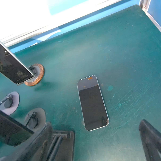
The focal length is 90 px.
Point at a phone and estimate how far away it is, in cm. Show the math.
Position in the image: (92, 103)
Edge pixels: (80, 106), (103, 99)
Size in the image = √((103 - 80)² + (106 - 99)²) = 24 px
Real size ≈ 7.3 cm
Distance from the camera = focal length · real size / size in the image = 90 · 7.3 / 24 = 27.4 cm
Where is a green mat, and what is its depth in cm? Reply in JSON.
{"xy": [145, 69], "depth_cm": 28.4}
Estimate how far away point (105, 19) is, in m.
0.415
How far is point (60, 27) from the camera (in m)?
0.429
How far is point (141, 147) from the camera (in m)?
0.214
